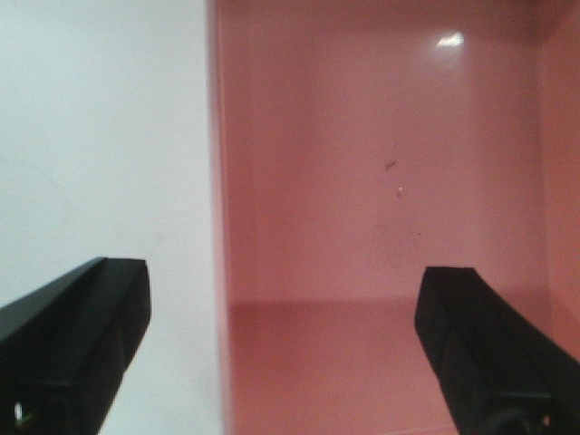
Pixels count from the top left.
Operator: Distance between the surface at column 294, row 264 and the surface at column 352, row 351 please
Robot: Estimated: 7.7 cm.
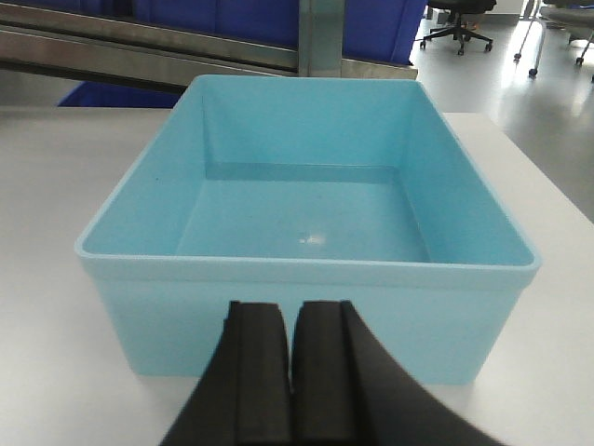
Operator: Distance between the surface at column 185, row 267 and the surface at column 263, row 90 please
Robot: Estimated: 29.9 cm.
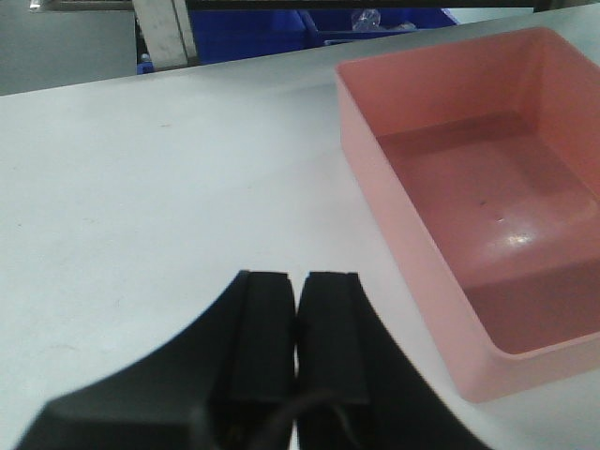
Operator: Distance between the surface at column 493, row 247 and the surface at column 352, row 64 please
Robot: Estimated: 21.1 cm.
